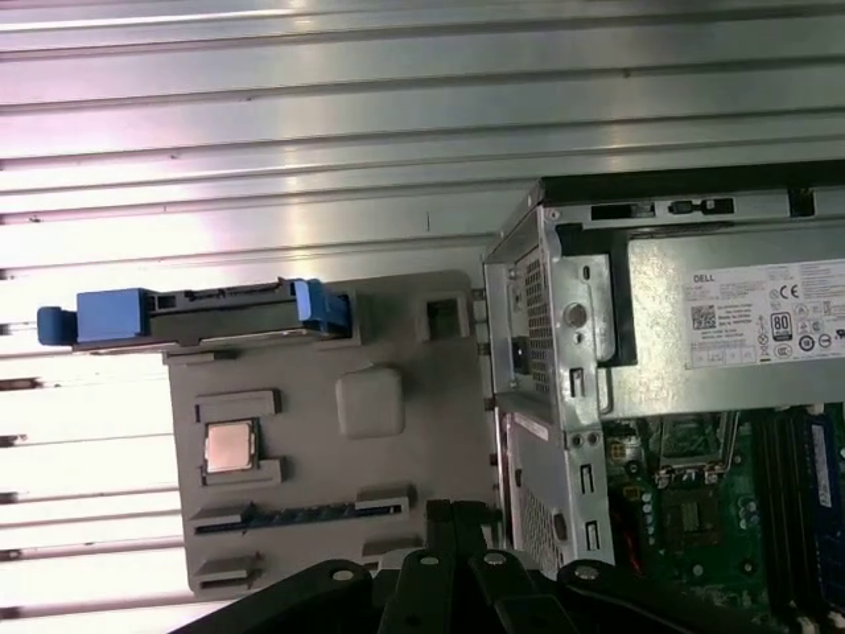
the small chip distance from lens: 35.5 cm.
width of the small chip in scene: 3.3 cm.
